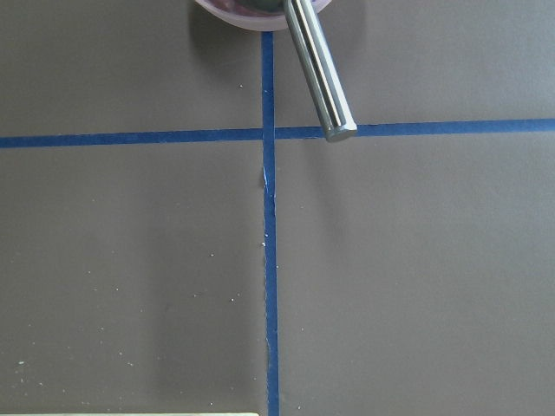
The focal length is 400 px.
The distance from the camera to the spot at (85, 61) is 356 mm.
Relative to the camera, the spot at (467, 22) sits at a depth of 331 mm.
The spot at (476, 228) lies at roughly 335 mm from the camera.
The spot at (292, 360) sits 348 mm from the camera.
